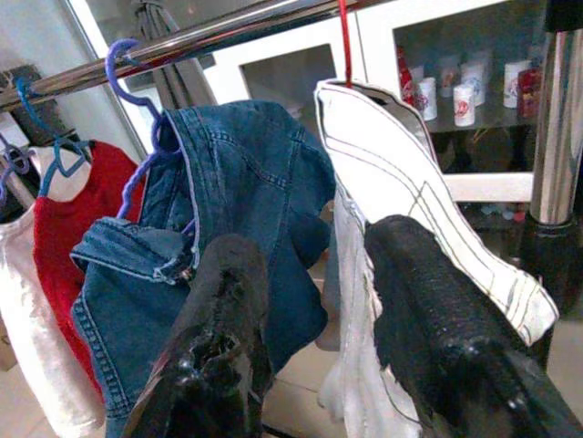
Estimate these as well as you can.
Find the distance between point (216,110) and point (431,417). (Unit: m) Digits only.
0.344
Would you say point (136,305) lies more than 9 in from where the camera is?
Yes
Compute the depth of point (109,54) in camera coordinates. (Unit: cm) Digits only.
30.2
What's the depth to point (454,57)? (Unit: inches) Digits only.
32.2
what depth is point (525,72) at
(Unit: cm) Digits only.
75.8
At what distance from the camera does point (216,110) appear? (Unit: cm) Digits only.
36.4
